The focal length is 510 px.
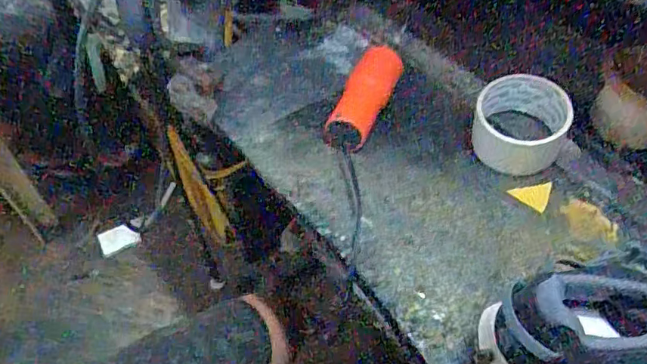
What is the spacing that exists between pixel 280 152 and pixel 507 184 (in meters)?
0.216

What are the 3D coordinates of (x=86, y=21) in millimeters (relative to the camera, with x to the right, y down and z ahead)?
(-330, -224, 706)

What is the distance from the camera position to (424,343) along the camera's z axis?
0.371 meters

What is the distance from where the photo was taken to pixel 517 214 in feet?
1.483

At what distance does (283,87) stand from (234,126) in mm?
72

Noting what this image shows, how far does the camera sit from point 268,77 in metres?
0.563

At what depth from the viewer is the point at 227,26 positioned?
666 millimetres

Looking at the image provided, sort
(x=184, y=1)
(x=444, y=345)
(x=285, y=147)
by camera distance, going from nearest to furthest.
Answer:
(x=444, y=345) < (x=285, y=147) < (x=184, y=1)

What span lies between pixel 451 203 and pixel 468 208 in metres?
0.016

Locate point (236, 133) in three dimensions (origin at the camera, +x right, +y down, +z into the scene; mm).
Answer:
(-88, -49, 512)

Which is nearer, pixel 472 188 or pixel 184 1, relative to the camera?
pixel 472 188

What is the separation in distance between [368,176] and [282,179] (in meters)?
0.080

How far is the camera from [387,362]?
14.73 inches

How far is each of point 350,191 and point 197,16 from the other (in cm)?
34.8

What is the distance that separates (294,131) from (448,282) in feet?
0.686

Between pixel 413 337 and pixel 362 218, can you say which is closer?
pixel 413 337

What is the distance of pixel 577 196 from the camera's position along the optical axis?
0.461 metres

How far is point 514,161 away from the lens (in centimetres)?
48.1

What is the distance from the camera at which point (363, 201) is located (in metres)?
0.447

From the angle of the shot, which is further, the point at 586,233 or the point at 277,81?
the point at 277,81

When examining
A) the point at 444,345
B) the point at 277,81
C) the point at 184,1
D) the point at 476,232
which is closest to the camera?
the point at 444,345

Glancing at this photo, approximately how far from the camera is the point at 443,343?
0.369 m

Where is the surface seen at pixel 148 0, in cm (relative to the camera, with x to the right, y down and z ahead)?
(-21.2, -22.0, 61.2)
